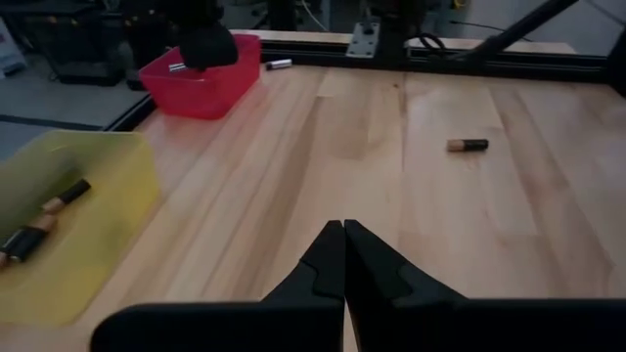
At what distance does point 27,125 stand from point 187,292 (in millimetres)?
2521

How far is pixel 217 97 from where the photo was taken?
0.458 meters

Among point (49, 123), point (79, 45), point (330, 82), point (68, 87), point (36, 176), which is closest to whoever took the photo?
point (36, 176)

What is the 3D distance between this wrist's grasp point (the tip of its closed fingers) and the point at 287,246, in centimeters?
20.4

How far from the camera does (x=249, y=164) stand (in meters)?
0.397

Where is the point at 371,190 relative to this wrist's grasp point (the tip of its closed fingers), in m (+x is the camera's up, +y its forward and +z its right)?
(0.006, 0.248, 0.053)

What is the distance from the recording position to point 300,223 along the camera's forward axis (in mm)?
325

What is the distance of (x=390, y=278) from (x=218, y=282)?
24.6 centimetres

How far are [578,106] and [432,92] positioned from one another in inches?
8.39

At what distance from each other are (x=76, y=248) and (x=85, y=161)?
149 mm

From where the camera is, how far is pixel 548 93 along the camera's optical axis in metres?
0.507

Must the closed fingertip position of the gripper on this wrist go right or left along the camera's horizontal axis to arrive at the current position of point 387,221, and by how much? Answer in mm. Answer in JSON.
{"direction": "right", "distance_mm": 64}

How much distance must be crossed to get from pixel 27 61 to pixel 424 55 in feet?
11.771

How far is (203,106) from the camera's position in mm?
458

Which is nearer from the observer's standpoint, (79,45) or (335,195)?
(335,195)

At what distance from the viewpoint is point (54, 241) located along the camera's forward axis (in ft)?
1.035

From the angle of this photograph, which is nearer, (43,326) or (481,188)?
(43,326)

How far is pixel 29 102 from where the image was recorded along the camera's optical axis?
2266 mm

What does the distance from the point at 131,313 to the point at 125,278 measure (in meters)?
0.301

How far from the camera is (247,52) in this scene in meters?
0.514

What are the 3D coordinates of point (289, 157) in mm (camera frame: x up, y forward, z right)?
(27, 404, -33)

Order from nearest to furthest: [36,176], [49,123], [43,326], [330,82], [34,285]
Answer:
[34,285]
[43,326]
[36,176]
[330,82]
[49,123]

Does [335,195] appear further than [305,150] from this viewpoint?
No

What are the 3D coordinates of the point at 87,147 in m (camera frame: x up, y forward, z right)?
(0.035, 0.347, -0.252)

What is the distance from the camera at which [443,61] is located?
0.558 m

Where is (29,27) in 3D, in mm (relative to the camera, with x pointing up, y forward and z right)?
(1087, 2263, -2052)

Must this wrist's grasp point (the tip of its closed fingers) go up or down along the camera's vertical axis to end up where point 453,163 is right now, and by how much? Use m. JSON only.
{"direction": "up", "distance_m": 0.038}
